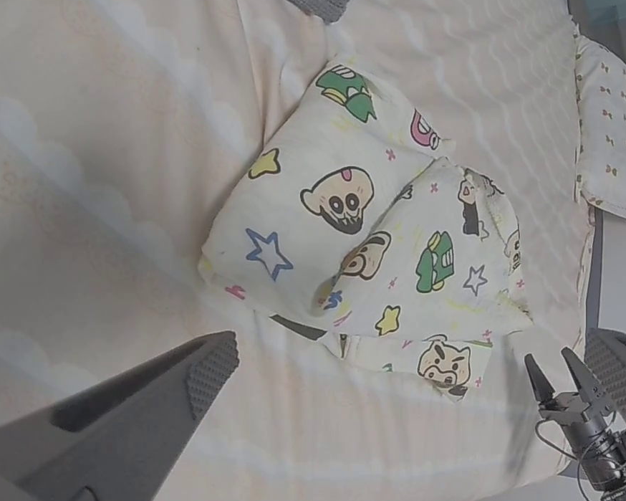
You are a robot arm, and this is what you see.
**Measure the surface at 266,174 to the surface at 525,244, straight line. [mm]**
Around 485 mm

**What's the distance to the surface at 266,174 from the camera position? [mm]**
Around 190 mm

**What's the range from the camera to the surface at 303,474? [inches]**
Around 10.2 in

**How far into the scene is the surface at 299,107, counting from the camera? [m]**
Around 0.219 m

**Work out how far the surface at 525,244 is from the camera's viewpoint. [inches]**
Around 20.6 in

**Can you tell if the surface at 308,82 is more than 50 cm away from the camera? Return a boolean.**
False

